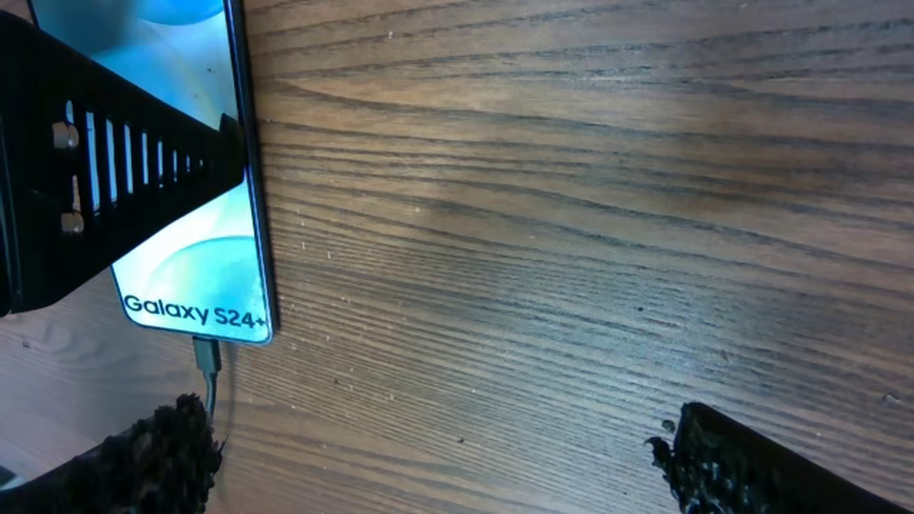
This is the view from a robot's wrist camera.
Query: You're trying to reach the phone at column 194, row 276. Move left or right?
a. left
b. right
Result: a. left
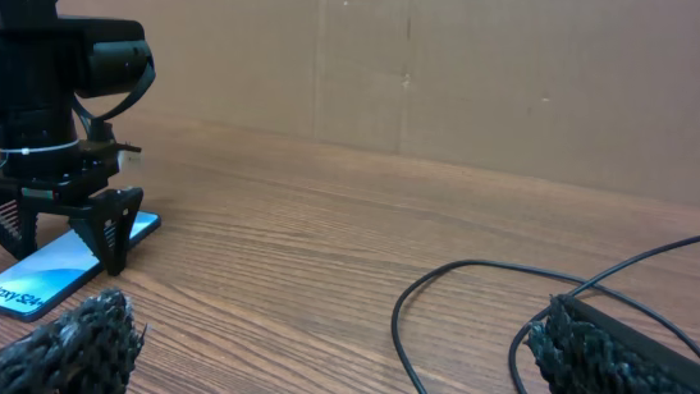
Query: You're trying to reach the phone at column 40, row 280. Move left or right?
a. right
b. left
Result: b. left
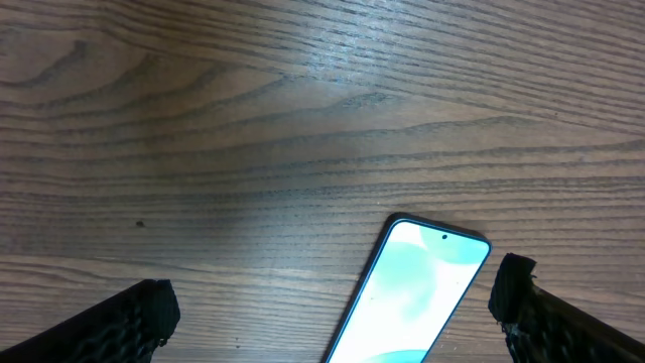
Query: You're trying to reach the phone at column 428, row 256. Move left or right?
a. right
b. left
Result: a. right
